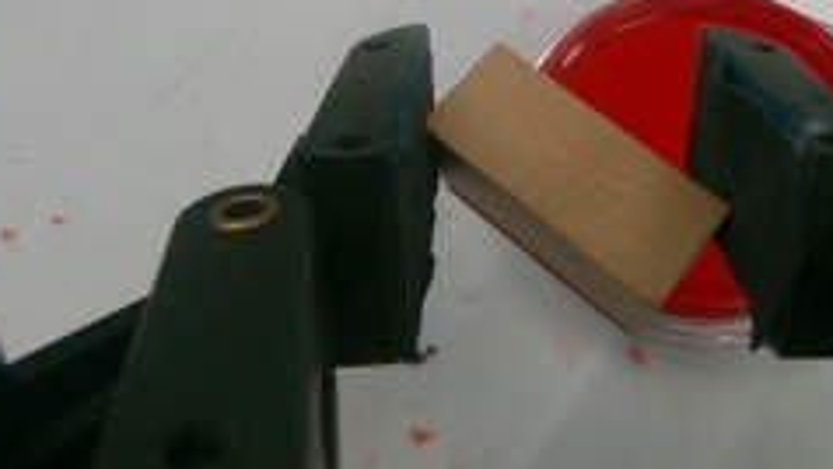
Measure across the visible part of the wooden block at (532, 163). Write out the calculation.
Real size ≈ 3.3 cm
Endpoints: (445, 100), (681, 270)
Size in pixels = sqrt((681 - 445)^2 + (270 - 100)^2) = 291 px
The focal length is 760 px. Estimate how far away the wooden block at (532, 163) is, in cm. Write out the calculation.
Distance from the camera = focal length * real size / size in pixels = 760 * 3.3 / 291 = 8.6 cm
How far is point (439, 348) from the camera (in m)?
0.156
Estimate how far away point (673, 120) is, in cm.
16.1
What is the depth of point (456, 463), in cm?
14.5
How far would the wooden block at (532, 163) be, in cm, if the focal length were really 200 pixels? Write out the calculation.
Distance from the camera = focal length * real size / size in pixels = 200 * 3.3 / 291 = 2.3 cm
